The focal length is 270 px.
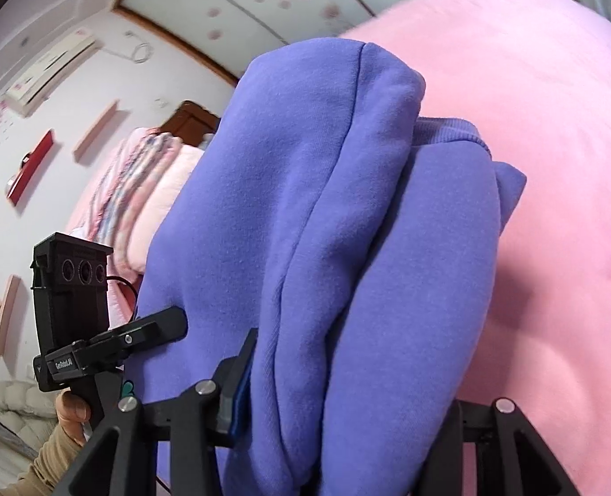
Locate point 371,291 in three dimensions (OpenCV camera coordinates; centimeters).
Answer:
(2.0, 1.3, 7.9)

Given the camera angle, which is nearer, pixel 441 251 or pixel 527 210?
pixel 441 251

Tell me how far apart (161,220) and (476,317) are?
112.7cm

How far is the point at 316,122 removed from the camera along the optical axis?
103 mm

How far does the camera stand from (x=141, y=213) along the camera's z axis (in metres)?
0.950

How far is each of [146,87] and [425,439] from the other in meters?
2.478

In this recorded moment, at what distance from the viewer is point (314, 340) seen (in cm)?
7.7

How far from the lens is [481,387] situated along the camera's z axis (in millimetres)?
158

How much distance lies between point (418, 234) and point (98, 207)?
116.2cm

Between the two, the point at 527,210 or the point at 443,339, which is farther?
the point at 527,210

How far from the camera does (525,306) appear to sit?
0.160 meters

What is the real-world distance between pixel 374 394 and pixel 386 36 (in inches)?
40.95

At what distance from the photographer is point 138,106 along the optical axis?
1.591 m

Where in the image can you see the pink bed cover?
(581,182)

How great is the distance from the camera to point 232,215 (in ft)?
0.375

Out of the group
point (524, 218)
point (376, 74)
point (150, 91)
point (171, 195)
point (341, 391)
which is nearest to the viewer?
point (341, 391)

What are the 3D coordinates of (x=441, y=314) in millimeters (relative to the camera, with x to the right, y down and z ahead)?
(37, 18, 66)

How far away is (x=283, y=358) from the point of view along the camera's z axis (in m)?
0.077

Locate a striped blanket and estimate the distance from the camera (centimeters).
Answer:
[138, 182], 93.9 centimeters
